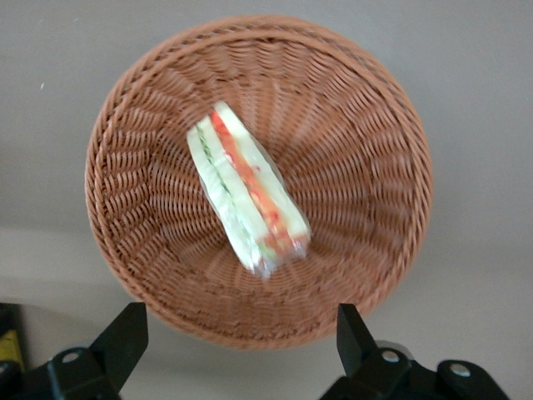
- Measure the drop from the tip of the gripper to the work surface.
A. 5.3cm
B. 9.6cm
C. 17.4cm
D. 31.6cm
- C
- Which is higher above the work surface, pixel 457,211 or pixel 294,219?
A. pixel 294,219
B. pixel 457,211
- A
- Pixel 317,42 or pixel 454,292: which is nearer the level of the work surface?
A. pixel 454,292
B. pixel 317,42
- A
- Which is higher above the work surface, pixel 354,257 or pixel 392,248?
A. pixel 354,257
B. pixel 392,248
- B
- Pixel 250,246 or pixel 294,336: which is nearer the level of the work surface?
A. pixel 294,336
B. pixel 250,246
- A
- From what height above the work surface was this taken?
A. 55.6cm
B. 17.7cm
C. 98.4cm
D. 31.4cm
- D
